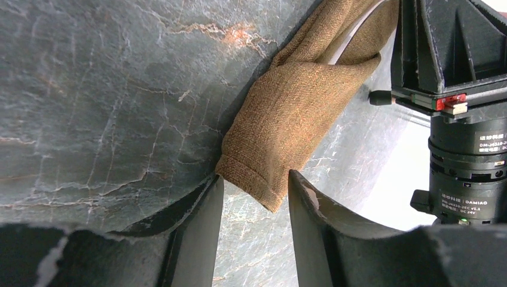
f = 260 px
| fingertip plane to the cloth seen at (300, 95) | 2.7 cm. |
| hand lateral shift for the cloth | 2.5 cm right. |
